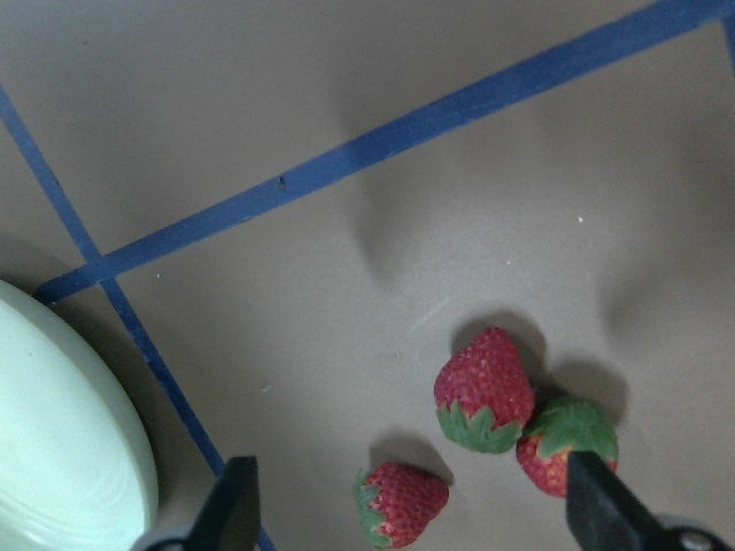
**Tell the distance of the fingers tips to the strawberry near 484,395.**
32 millimeters

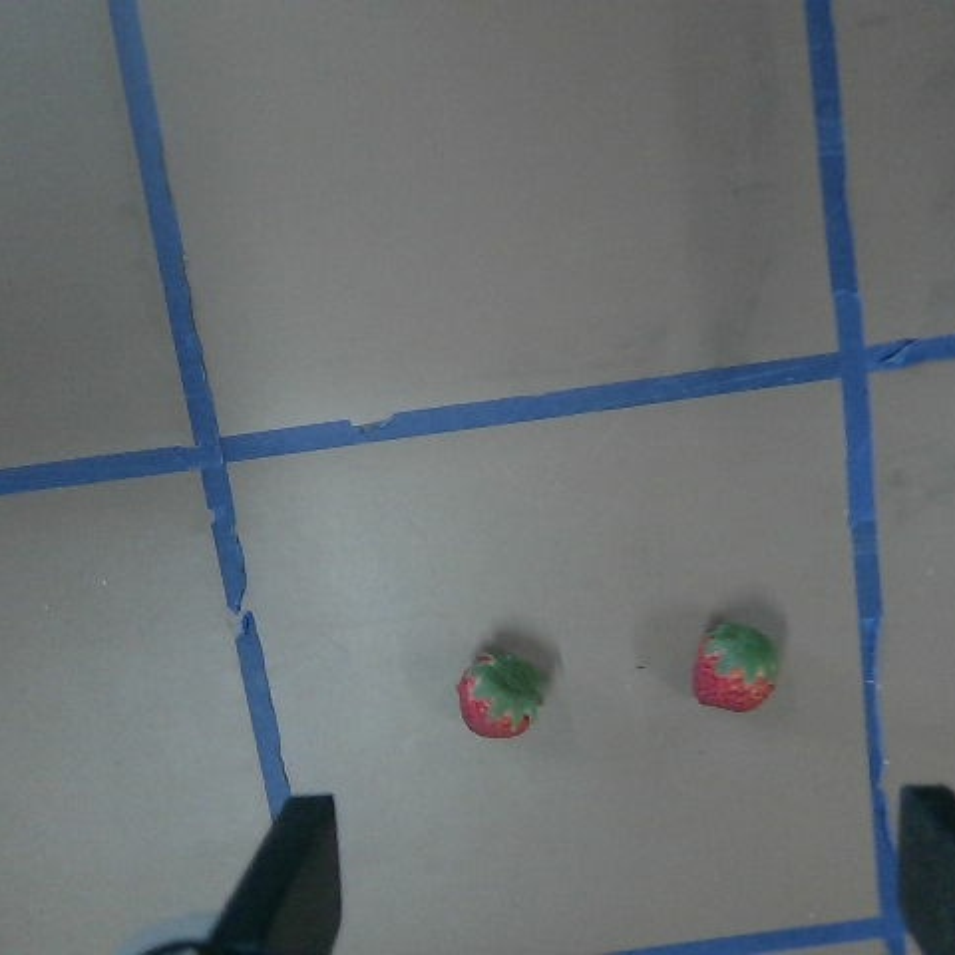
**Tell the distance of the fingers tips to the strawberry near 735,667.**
187 millimeters

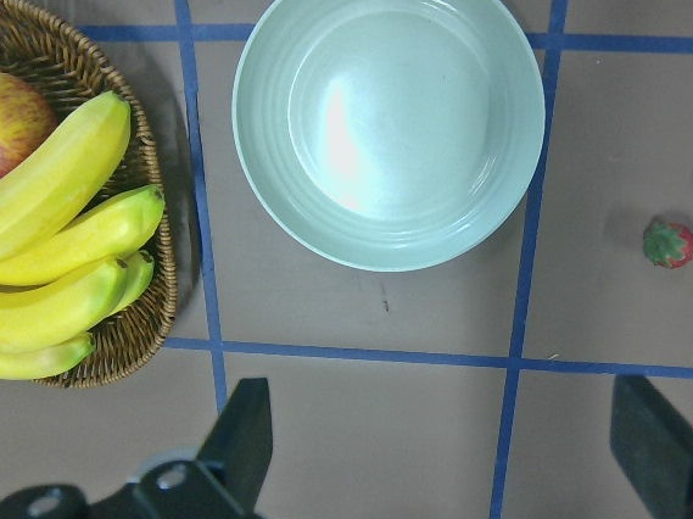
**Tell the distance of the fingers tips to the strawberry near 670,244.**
274 millimeters

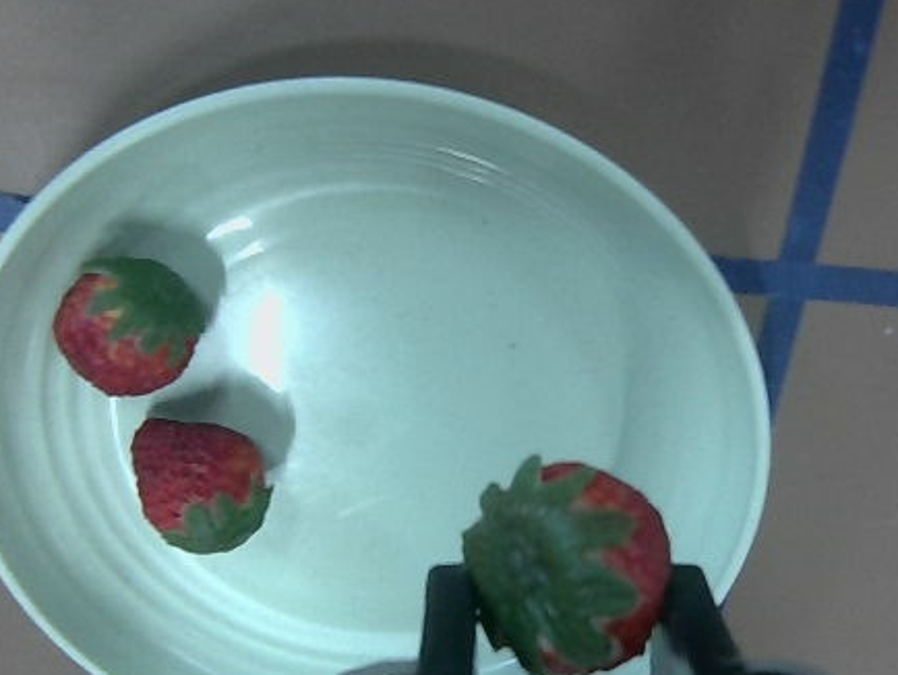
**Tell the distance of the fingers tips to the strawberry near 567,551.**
28 millimeters

